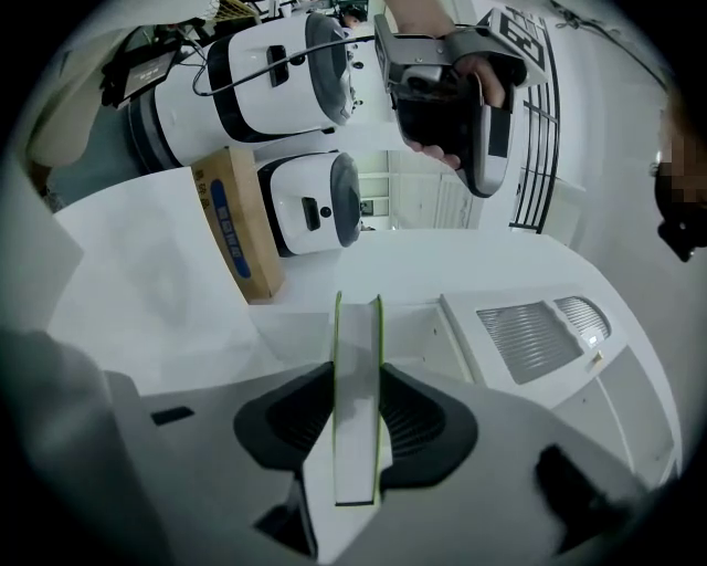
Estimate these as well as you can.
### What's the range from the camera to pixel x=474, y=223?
~166.2 centimeters

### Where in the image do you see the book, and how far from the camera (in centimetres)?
x=357, y=331, 10.9 centimeters

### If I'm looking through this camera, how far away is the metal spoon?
Not in the image

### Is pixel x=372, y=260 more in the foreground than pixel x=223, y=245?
No

